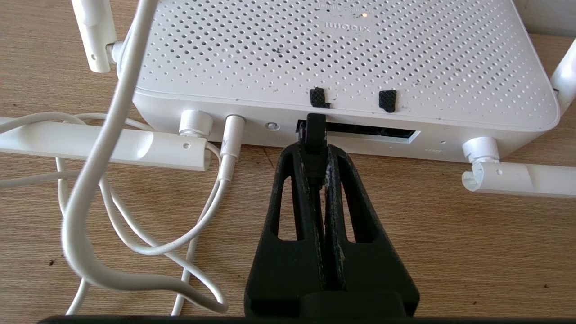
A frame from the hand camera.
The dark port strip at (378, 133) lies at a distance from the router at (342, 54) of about 41 millimetres.
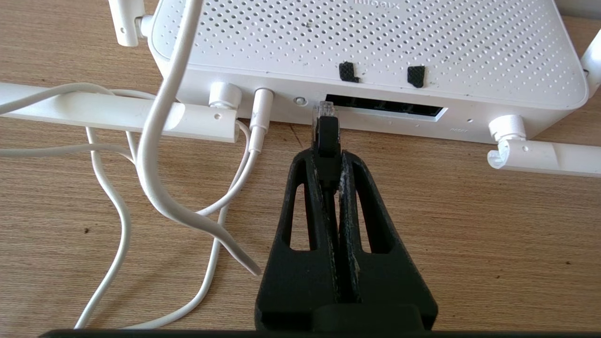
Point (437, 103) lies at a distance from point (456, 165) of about 40 millimetres.
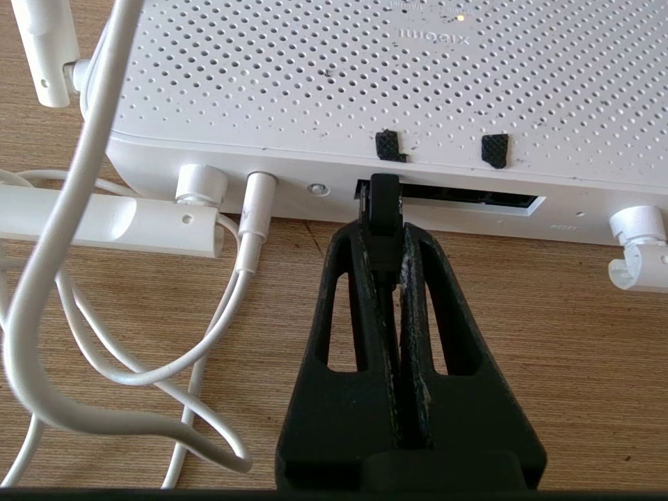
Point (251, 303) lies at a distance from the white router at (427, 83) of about 87 millimetres.
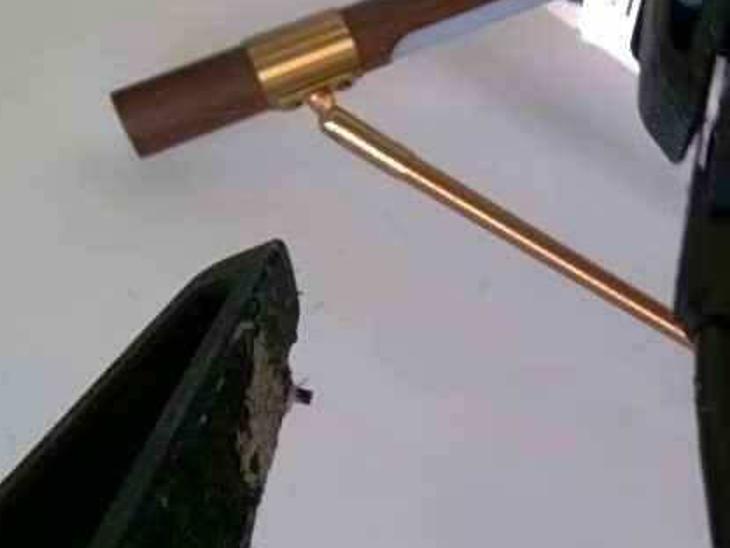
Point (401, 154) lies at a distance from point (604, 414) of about 181 millimetres.
